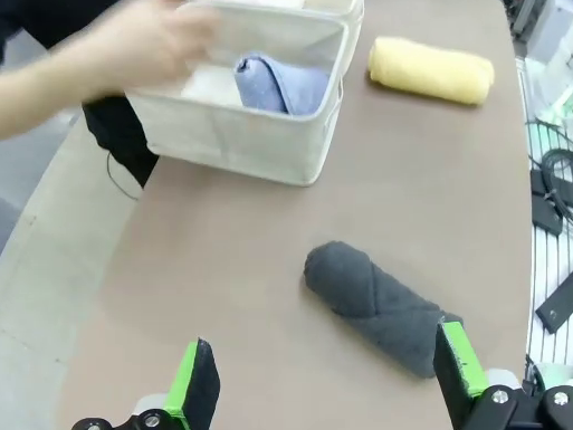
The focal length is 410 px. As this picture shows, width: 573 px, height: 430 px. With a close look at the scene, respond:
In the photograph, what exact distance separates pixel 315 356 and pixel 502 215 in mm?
358

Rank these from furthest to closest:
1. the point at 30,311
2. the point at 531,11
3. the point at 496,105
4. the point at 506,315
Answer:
1. the point at 531,11
2. the point at 30,311
3. the point at 496,105
4. the point at 506,315

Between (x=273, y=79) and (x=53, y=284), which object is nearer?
(x=273, y=79)

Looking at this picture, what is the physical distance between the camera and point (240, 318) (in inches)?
19.67

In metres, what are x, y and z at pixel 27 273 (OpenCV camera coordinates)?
(-1.077, 0.235, 1.432)

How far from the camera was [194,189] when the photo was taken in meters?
0.59

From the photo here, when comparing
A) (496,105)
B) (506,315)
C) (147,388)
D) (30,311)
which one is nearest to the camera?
(147,388)

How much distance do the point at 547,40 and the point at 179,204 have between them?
226.9 centimetres

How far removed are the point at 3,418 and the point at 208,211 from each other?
4.567ft

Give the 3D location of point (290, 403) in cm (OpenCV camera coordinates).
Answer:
(0.6, 22.7, 45.1)

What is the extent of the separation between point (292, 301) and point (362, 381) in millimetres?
136

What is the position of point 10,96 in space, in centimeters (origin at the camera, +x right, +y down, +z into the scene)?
(-30.1, -13.2, 35.7)

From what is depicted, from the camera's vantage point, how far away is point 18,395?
1.20 m

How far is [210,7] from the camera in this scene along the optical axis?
1.945 feet

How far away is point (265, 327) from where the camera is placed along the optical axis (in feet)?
1.62

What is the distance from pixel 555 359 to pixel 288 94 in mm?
649

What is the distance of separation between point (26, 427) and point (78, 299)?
0.56 m

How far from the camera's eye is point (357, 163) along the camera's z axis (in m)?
0.61

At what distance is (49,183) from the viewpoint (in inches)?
64.08

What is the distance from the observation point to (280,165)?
55.7cm

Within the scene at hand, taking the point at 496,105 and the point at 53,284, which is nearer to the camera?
the point at 496,105

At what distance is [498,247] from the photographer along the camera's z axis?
54.3 cm
